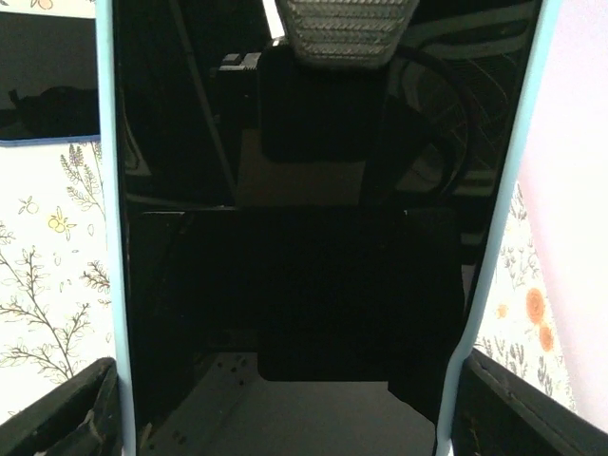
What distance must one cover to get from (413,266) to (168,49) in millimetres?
64

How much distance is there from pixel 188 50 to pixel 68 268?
0.182 meters

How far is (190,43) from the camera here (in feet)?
0.242

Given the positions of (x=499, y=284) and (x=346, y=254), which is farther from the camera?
(x=499, y=284)

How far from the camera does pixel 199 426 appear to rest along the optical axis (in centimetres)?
8.8

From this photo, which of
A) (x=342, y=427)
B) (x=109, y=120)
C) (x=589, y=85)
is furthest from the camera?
(x=589, y=85)

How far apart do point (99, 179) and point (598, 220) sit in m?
0.480

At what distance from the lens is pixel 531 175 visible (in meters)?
0.490

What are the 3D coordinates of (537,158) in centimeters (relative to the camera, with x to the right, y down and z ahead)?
(26.5, -8.0, 48.2)

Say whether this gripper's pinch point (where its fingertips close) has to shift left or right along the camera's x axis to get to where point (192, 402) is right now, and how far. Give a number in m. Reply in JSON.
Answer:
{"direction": "left", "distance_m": 0.020}

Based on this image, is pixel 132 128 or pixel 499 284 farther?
pixel 499 284

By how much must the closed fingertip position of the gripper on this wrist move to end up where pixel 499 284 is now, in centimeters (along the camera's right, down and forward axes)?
(20.8, 2.5, 34.5)

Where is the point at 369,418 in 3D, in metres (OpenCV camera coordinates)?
(0.014, 0.043, 0.092)

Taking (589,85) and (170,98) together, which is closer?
(170,98)

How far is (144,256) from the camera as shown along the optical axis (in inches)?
3.19

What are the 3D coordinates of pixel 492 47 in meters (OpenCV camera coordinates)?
(0.034, -0.032, 0.075)

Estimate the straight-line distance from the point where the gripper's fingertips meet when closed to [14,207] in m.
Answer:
0.186

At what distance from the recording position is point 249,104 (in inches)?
3.07

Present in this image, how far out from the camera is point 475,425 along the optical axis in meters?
0.081

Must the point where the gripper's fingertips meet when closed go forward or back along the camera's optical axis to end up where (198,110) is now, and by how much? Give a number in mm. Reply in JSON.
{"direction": "back", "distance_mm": 18}

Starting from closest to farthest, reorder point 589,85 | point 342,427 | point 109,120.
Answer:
point 109,120
point 342,427
point 589,85

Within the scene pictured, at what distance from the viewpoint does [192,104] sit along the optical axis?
0.252 ft

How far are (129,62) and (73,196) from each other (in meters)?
0.176

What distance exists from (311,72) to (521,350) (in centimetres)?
46.2

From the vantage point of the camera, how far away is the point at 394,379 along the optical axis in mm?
89

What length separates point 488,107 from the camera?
3.10 inches
